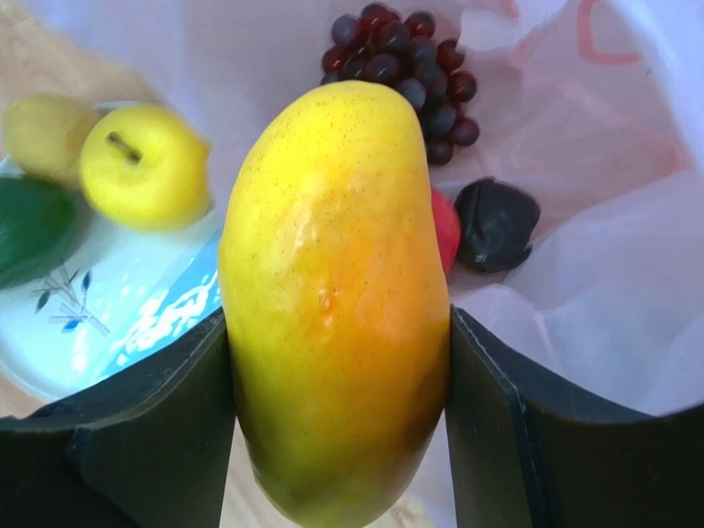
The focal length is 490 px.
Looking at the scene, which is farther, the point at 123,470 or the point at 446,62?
the point at 446,62

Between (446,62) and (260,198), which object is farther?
(446,62)

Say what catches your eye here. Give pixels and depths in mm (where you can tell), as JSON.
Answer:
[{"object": "red fruit", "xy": [444, 229]}, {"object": "orange-yellow mango", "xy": [338, 286], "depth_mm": 100}]

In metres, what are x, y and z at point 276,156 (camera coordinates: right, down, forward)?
(-0.017, -0.024, 0.107)

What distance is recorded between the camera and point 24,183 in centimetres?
28.1

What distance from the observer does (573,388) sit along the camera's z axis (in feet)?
0.277

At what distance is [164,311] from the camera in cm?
32.1

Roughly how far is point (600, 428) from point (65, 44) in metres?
0.426

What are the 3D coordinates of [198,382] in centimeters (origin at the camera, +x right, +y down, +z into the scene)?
(-3.1, 2.4, 9.6)

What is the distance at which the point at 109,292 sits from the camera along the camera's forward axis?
1.053 feet

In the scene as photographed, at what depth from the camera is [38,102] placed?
28.3 centimetres

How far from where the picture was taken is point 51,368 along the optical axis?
0.313m

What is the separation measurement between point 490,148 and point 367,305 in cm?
27.3

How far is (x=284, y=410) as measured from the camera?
0.348 feet

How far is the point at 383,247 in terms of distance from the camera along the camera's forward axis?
0.340 ft

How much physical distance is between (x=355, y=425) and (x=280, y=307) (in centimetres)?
3.0
